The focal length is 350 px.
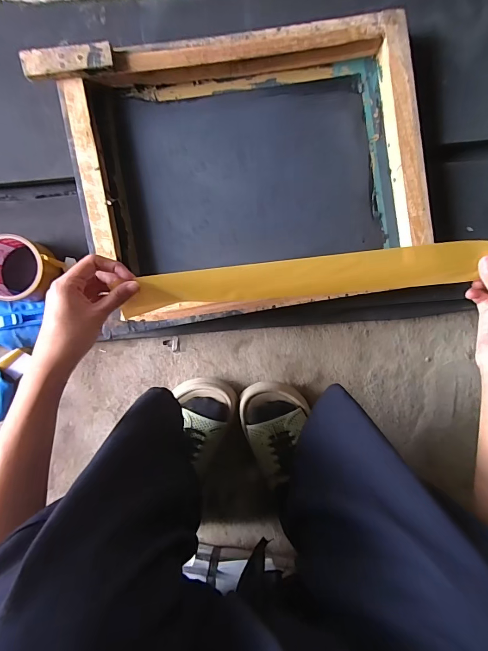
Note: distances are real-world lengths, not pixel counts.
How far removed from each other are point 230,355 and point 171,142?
31.4cm

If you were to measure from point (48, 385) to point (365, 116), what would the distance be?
1.708ft

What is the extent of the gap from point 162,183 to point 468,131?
44.2 cm

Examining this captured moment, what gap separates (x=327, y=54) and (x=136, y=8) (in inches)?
10.81

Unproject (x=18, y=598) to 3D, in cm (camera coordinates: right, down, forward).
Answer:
(-10.0, 12.2, 16.1)

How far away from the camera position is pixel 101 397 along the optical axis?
0.563 m

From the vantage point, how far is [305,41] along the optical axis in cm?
45.4

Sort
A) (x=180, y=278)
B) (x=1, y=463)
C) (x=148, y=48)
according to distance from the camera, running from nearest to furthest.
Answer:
(x=1, y=463)
(x=180, y=278)
(x=148, y=48)

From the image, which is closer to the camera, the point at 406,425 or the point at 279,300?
the point at 279,300

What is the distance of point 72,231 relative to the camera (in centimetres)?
52.2

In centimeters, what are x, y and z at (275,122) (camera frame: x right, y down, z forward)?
(4.6, -28.5, 48.9)

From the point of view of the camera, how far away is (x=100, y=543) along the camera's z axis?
20.9cm

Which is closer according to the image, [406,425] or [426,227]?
[426,227]

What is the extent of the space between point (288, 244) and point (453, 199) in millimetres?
259

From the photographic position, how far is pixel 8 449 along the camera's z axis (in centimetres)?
29.7

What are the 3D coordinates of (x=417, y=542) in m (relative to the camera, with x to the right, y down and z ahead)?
(0.109, 0.136, 0.213)

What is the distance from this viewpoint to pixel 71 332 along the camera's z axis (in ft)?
1.078

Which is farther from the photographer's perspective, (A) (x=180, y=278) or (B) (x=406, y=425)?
(B) (x=406, y=425)

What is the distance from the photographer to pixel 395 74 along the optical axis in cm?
45.3

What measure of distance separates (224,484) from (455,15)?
2.555 feet

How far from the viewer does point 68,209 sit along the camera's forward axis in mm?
521

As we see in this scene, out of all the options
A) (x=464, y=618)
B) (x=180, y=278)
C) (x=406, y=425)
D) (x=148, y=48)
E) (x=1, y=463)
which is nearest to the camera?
(x=464, y=618)

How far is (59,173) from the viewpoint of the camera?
529 mm
